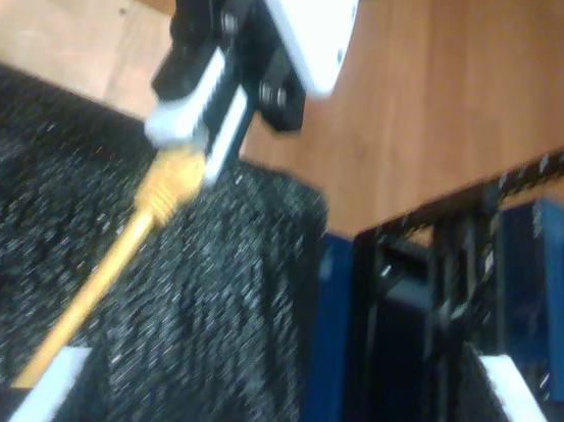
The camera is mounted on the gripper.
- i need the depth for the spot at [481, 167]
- 236.5 cm
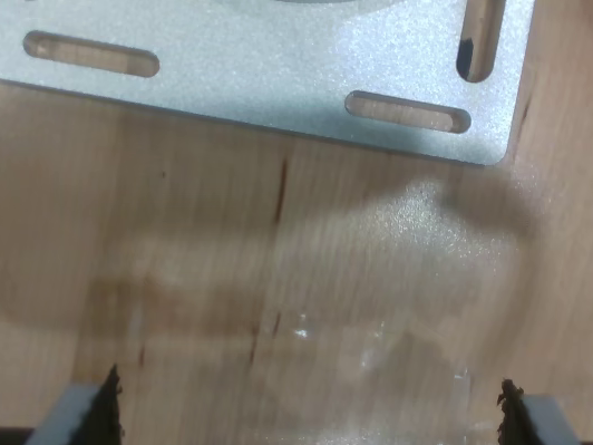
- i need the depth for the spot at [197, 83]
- 16.5 cm
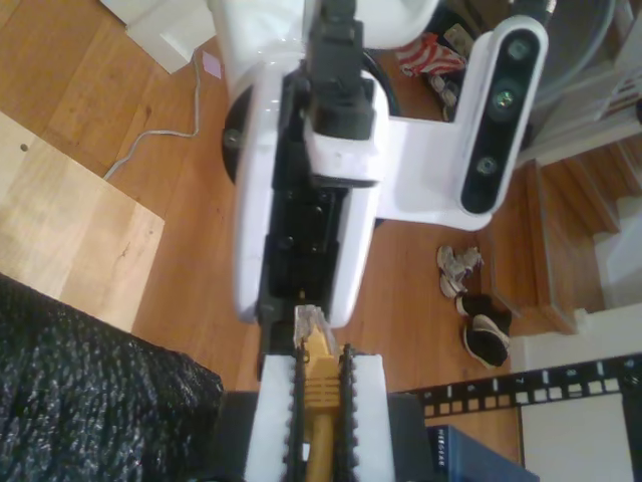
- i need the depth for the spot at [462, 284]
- 322.6 cm
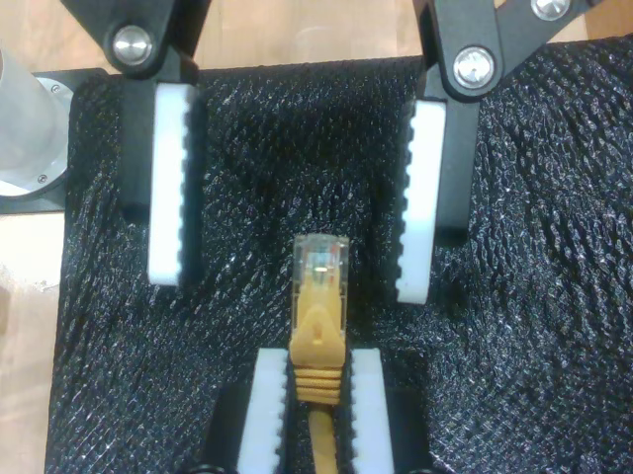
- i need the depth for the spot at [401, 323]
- 42.7 cm
